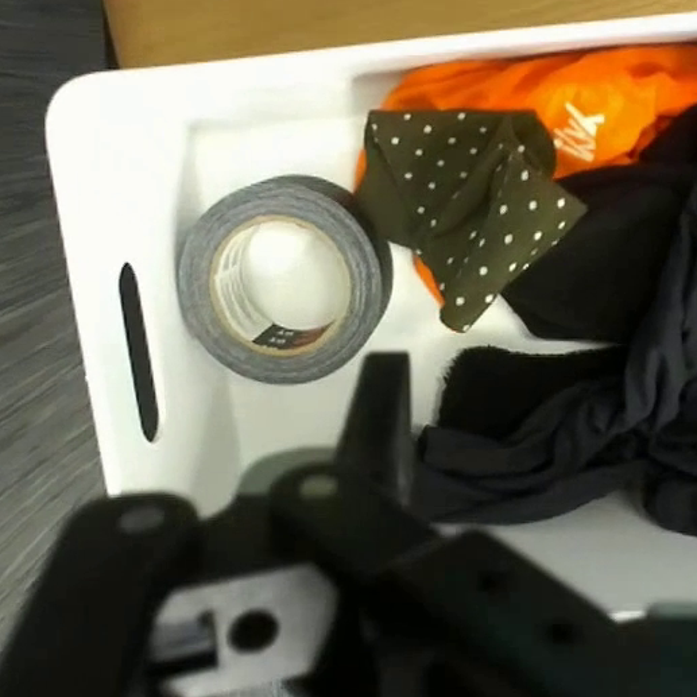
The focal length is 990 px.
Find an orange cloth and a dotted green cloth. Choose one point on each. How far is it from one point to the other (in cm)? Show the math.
Orange cloth: pixel (624, 84), depth ≈ 54.0 cm
Dotted green cloth: pixel (460, 193), depth ≈ 55.1 cm
Offset in the image plane ≈ 10.8 cm
Depth offset = 55.1 − 54.0 = 1.1 cm
Distance = √(offset in the image plane² + depth offset²) = √(10.8² + 1.1²) = 10.9 cm
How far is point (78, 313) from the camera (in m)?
0.481
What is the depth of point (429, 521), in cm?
59.5
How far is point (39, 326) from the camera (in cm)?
87.0
